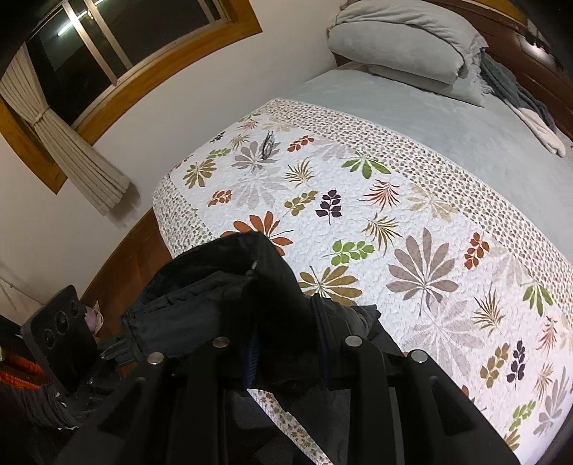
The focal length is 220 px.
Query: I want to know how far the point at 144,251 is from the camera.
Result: Around 141.1 cm
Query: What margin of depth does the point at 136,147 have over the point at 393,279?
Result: Around 60.2 cm
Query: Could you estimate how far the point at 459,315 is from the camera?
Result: Around 32.3 cm
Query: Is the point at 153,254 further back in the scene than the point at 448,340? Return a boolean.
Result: True
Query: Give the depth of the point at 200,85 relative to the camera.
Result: Around 103.9 cm
